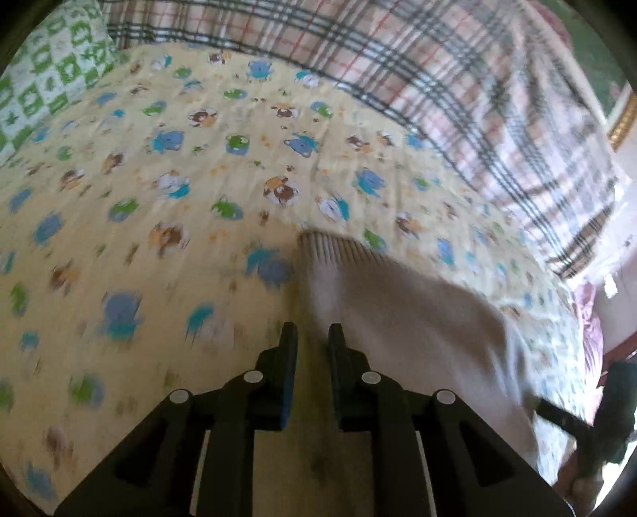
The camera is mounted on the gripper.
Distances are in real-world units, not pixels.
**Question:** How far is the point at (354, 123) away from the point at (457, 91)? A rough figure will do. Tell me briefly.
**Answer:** approx 17 cm

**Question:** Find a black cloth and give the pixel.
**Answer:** There isn't a black cloth in this view.

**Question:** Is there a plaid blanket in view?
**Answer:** Yep

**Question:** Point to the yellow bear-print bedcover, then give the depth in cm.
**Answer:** (159, 191), 16 cm

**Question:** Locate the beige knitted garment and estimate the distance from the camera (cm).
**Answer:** (402, 318), 14 cm

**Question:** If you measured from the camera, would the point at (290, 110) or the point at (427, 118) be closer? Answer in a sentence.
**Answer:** It's the point at (290, 110).

